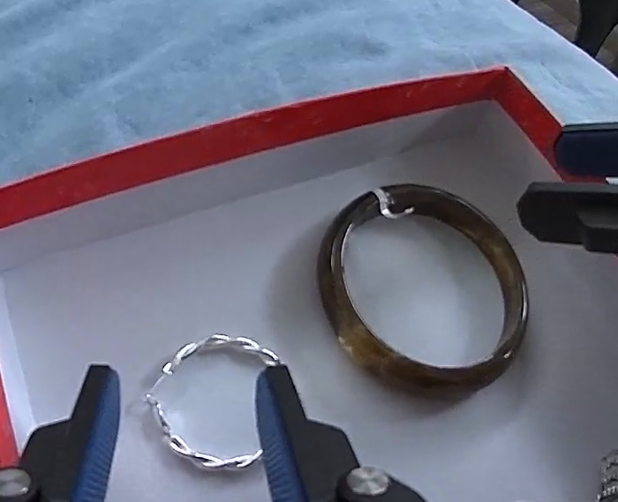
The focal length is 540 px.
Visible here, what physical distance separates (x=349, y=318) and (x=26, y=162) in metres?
0.129

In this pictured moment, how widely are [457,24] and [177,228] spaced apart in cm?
21.8

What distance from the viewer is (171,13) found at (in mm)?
247

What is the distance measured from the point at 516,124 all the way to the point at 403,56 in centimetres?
7.8

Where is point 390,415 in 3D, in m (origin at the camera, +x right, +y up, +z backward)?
(0.026, -0.048, -0.155)

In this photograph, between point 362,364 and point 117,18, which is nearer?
point 362,364

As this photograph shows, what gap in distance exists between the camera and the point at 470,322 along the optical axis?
175 millimetres

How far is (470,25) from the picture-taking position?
0.961 ft

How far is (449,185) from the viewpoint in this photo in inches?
7.93

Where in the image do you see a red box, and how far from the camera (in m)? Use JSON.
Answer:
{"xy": [222, 144], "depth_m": 0.158}

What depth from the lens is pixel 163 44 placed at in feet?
0.757

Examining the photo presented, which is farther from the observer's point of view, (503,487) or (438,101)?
(438,101)

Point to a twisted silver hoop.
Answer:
[202, 458]

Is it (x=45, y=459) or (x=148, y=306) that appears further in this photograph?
(x=148, y=306)

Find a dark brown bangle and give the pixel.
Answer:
[415, 383]

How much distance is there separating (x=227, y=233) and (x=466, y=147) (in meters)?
0.104

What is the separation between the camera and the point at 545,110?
0.611 feet

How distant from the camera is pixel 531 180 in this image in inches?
7.87

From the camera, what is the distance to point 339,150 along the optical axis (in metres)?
0.186

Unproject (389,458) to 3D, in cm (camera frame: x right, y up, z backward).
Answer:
(2.5, -5.9, -14.7)
